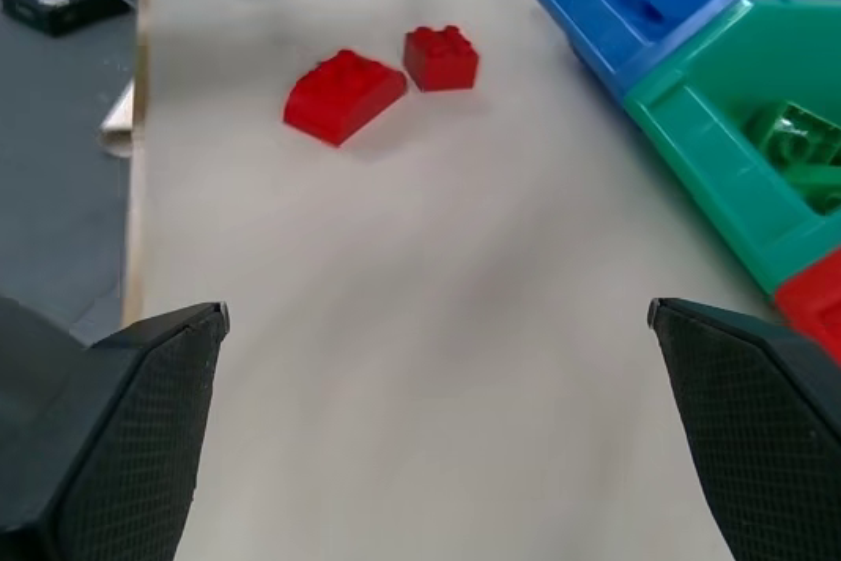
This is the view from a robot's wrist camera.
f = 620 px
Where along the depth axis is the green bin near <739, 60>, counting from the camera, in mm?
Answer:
276 millimetres or so.
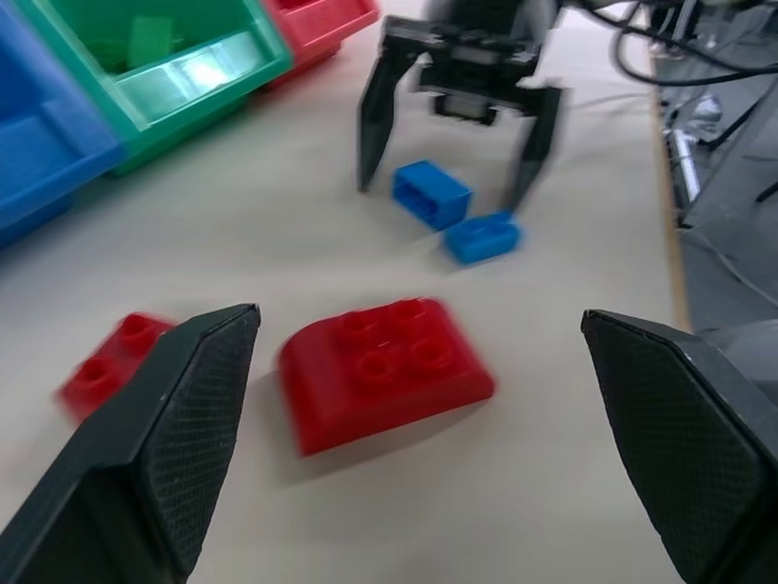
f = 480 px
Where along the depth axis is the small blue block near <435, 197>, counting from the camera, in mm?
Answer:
205 millimetres or so.
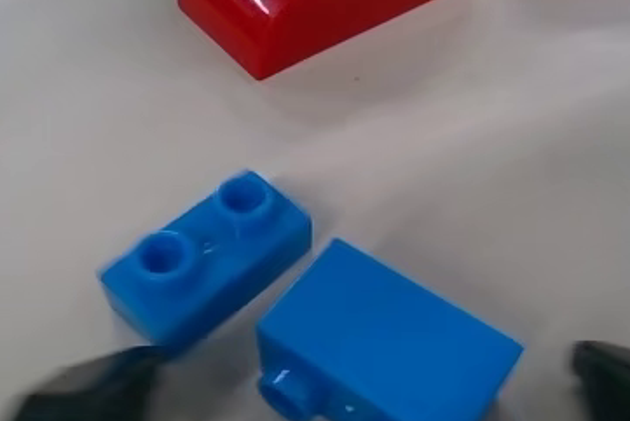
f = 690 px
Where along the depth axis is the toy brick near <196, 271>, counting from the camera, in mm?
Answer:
104 millimetres or so.
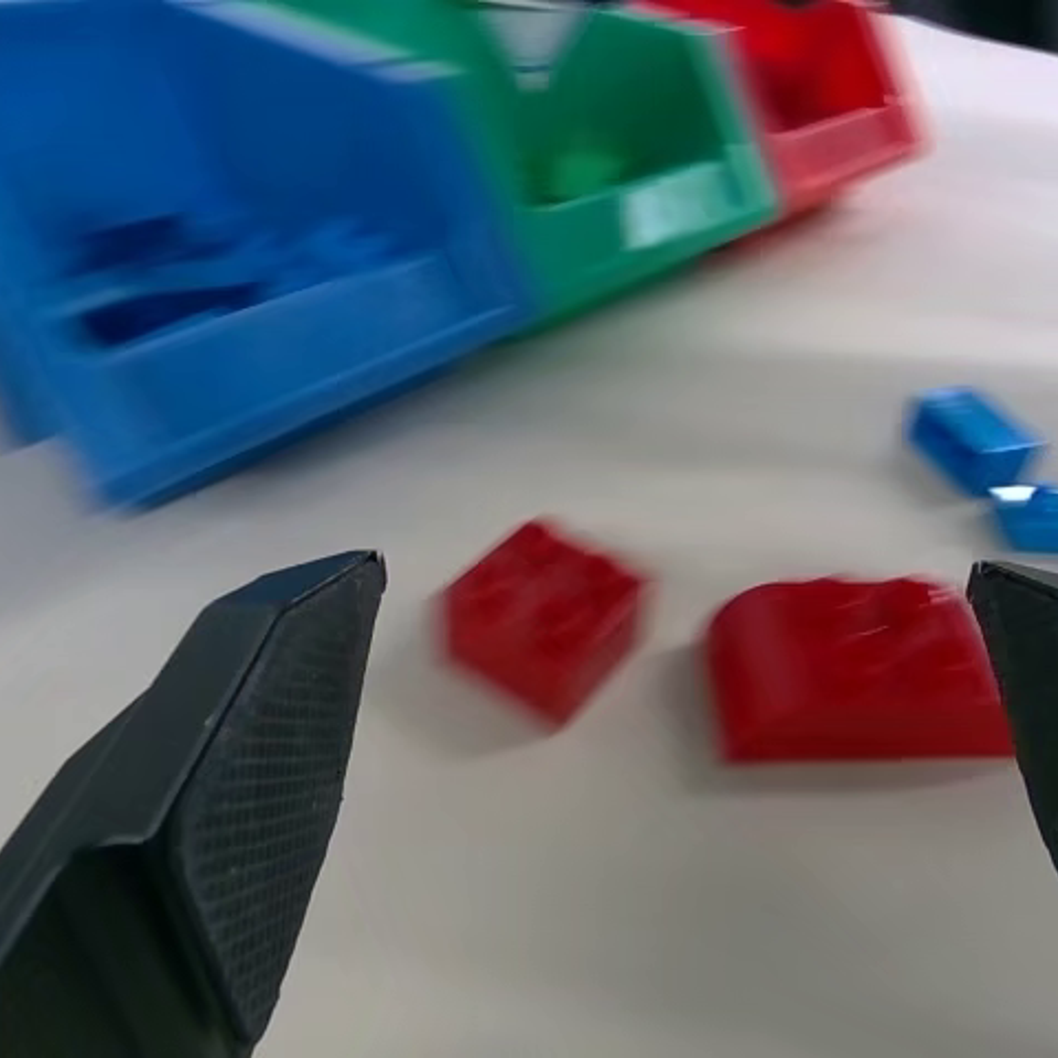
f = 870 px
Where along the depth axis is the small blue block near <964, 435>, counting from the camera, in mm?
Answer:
235 millimetres or so.
